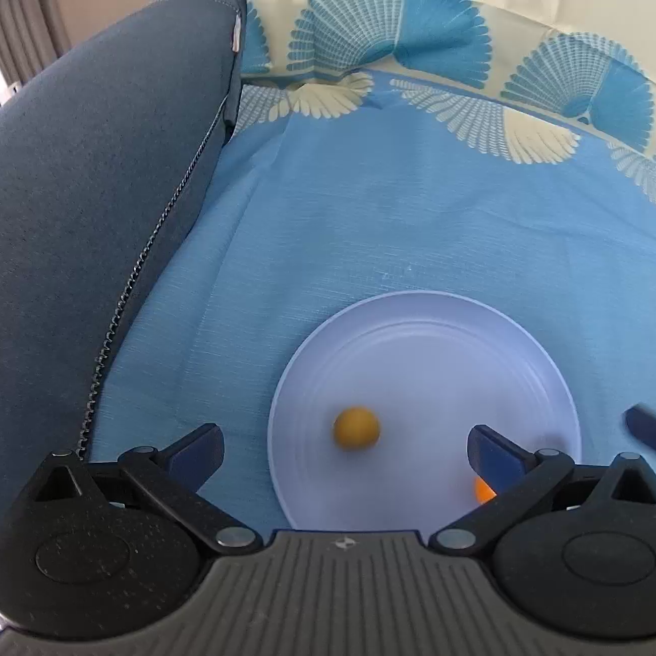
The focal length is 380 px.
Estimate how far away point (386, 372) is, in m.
0.240
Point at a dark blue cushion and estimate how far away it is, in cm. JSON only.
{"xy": [81, 227], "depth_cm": 17.6}
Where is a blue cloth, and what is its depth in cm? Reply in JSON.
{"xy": [408, 227], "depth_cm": 30.9}
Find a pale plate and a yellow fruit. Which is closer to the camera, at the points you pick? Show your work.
Pale plate: at (408, 323), depth ≈ 25.2 cm
Yellow fruit: at (356, 428), depth ≈ 21.0 cm
Comparison: 21.0 < 25.2
Answer: yellow fruit
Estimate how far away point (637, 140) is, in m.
0.398
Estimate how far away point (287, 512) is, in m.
0.179
